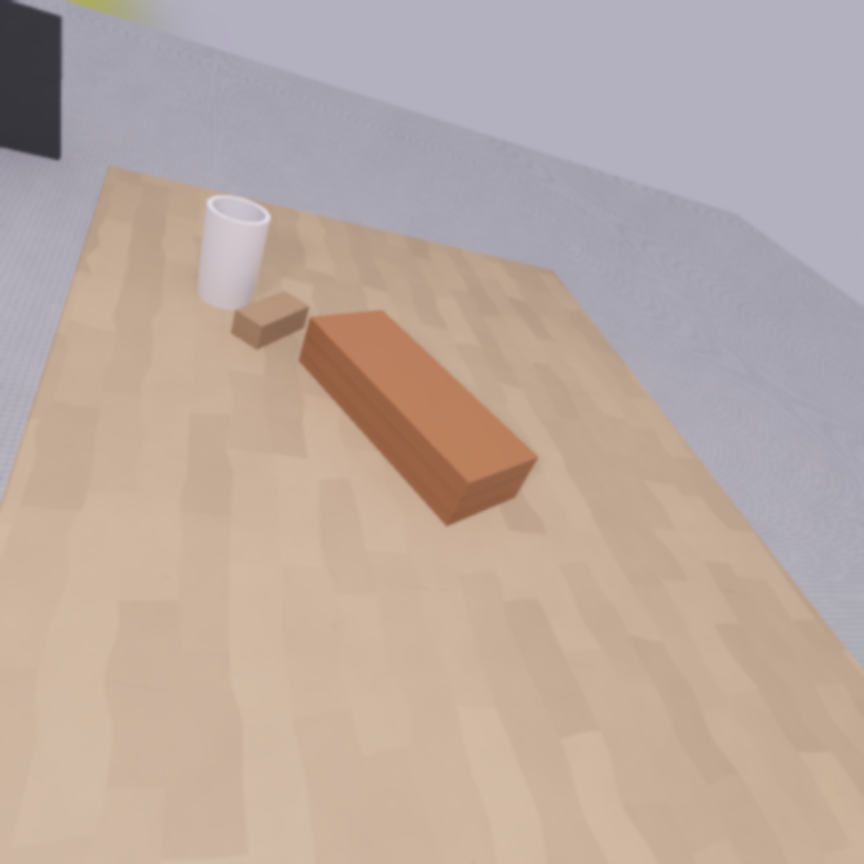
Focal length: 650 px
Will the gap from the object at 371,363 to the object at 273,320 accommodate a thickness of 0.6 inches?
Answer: Yep.
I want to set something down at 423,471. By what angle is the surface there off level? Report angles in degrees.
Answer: 90 deg.
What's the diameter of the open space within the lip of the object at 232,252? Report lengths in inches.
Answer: 1.8 inches.
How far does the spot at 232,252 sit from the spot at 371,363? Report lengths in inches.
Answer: 6.5 inches.
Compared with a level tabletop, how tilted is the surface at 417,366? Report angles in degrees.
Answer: 0 deg.
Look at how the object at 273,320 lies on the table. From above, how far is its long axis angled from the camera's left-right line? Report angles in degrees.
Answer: 61 deg.
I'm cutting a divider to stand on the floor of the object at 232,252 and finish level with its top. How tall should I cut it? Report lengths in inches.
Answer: 3.3 inches.
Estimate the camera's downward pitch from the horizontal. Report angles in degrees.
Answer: 35 deg.
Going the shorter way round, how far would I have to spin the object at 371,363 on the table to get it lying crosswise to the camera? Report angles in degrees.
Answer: 49 deg.
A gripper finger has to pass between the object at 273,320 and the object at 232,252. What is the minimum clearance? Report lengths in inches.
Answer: 0.9 inches.
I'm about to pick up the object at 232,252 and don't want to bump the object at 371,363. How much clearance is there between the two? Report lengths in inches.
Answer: 3.4 inches.
